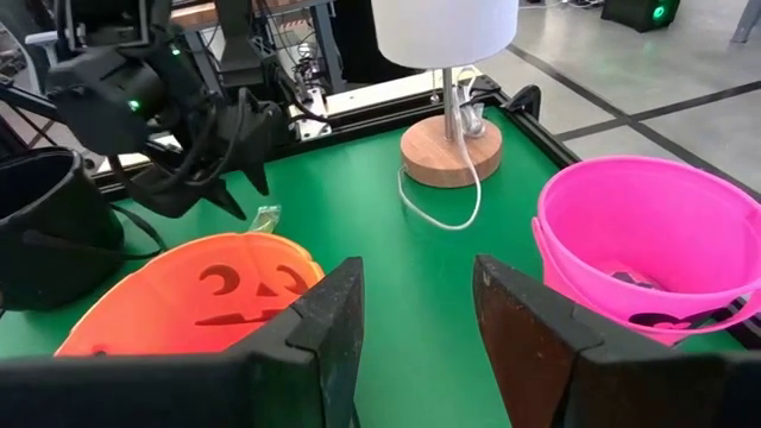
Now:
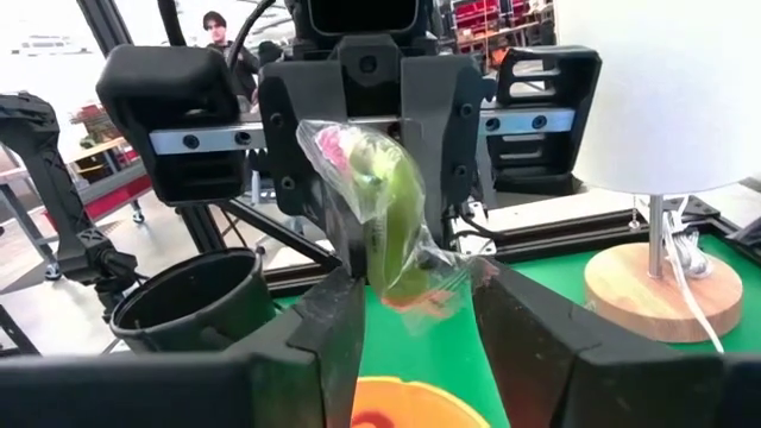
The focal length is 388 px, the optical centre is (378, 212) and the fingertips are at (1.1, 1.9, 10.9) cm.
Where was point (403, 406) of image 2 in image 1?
[240, 253]
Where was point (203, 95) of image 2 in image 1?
out of view
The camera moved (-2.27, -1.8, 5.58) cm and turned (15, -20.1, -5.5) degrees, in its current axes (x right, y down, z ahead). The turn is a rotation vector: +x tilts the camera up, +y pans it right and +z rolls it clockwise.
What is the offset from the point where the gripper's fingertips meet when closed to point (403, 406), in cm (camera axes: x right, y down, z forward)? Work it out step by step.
In image 1: (240, 253)
Lens distortion: small
With the camera's turn undone = (240, 253) rotated by (-15, 20.1, 5.5) degrees = (370, 349)
Parallax in y = 349 − 406 = -57 px
Pixels from centre = 349 − 212 = 137 px
Depth = (focal length × move down − pixels from centre × move ahead) / parallax = (388 × (-1.8) − 137 × 5.58) / (-57) = (-698.4 − 764.46) / (-57) = -1462.86 / (-57) = 25.7 cm
Right of the camera = (x − centre x) × depth / focal length = (403 − 378) × 25.7 / 388 = 1.7 cm
Down from the camera = (y − centre y) × depth / focal length = (406 − 212) × 25.7 / 388 = 12.8 cm
Offset = (right, down, depth) − fingertips = (1.7, 12.8, 25.7) − (1.1, 1.9, 10.9) = (0.6, 10.9, 14.8) cm
Would closing now pinch that exact spot? no
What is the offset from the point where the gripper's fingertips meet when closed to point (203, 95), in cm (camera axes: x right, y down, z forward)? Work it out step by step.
In image 1: out of view, so can't triangulate
Estimated depth ≈ 14.4 cm
Right of the camera = (x − centre x) × depth / focal length = (203 − 378) × 14.4 / 388 = -6.5 cm
Down from the camera = (y − centre y) × depth / focal length = (95 − 212) × 14.4 / 388 = -4.3 cm
Offset = (right, down, depth) − fingertips = (-6.5, -4.3, 14.4) − (1.1, 1.9, 10.9) = (-7.6, -6.2, 3.5) cm
Would closing now pinch that exact spot? no
